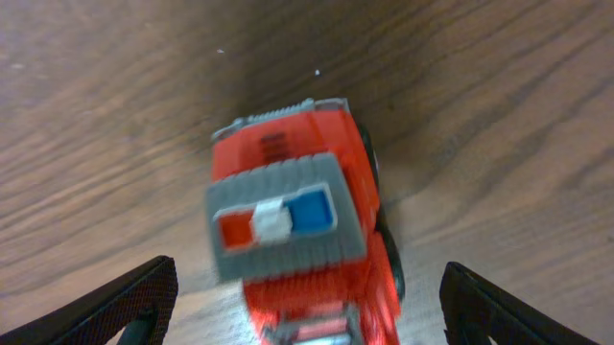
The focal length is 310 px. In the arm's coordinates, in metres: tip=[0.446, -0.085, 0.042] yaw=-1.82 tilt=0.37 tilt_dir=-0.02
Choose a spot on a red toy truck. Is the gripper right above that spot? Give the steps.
Red toy truck: at (294, 225)
Spot straight below the gripper: (303, 285)
Error right in the image ≈ -0.002 m
Error up in the image ≈ 0.022 m
Image right, in the arm's axes = (cos(yaw), sin(yaw)) = (cos(-1.82), sin(-1.82)) = (-0.247, -0.969)
Image up, in the arm's axes = (-sin(yaw), cos(yaw)) = (0.969, -0.247)
Move = error right * image right + error up * image up = -0.002 * (-0.247, -0.969) + 0.022 * (0.969, -0.247) = (0.022, -0.003) m
Target = tip + move = (0.446, -0.085) + (0.022, -0.003) = (0.468, -0.088) m
Distance to move = sqrt(0.022^2 + (-0.003)^2) = 0.022 m
Lined up (within 0.02 m)? 0.022 >= 0.02, so no
